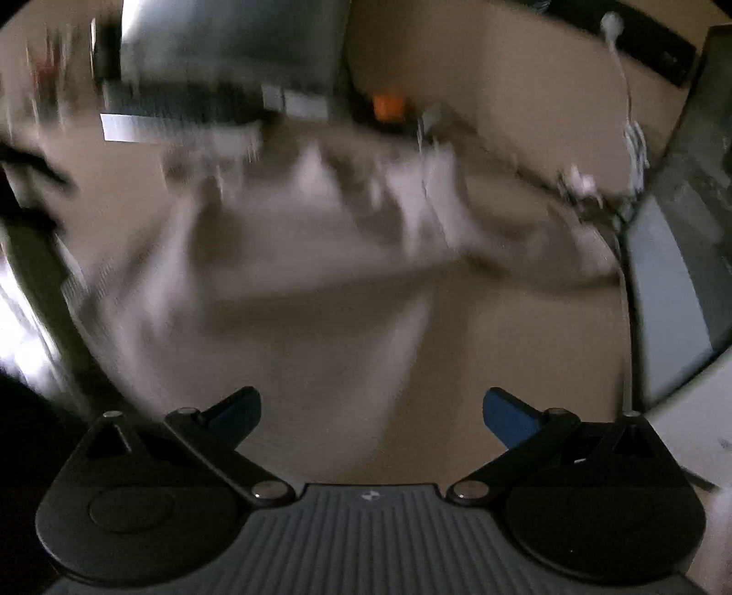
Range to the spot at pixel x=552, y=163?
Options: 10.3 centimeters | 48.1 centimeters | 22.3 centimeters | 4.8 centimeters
48.1 centimeters
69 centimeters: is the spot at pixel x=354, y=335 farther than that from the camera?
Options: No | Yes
No
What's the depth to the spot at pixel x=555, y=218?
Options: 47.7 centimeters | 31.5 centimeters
47.7 centimeters
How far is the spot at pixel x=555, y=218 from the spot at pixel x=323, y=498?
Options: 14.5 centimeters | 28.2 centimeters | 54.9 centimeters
54.9 centimeters
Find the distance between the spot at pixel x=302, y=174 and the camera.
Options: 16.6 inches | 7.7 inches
16.6 inches
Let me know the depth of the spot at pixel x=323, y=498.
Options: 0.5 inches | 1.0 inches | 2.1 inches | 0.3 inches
2.1 inches
